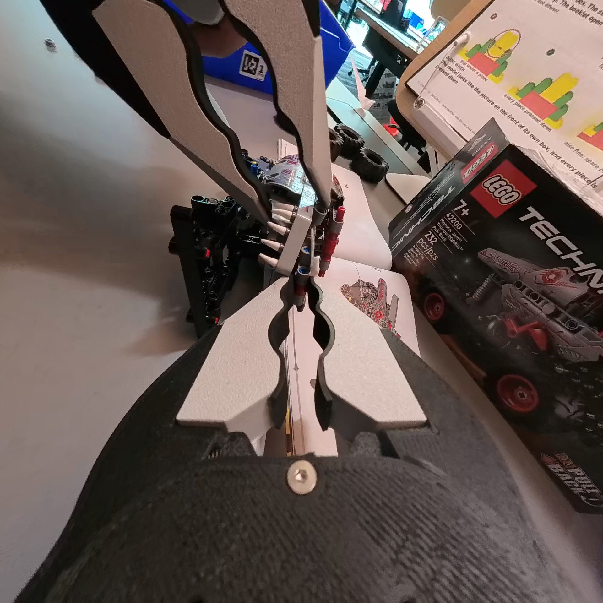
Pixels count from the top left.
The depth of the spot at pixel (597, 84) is 245 mm.
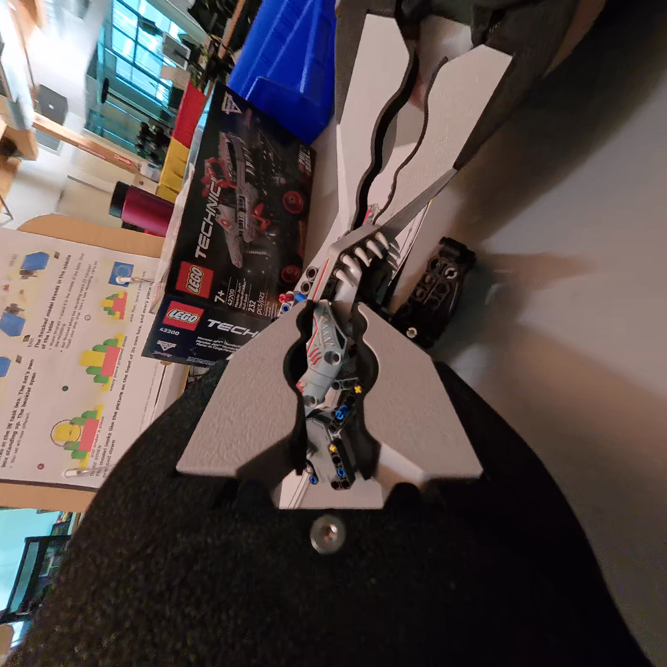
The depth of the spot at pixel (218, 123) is 320 mm.
